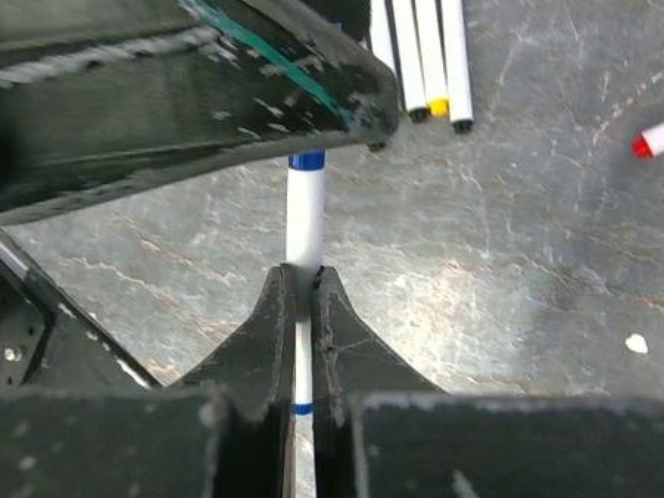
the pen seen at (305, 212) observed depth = 0.138 m
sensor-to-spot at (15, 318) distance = 0.394 m
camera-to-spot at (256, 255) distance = 0.309 m
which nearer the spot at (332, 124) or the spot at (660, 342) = the spot at (332, 124)
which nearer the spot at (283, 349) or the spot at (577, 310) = the spot at (283, 349)
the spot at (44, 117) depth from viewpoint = 0.092 m
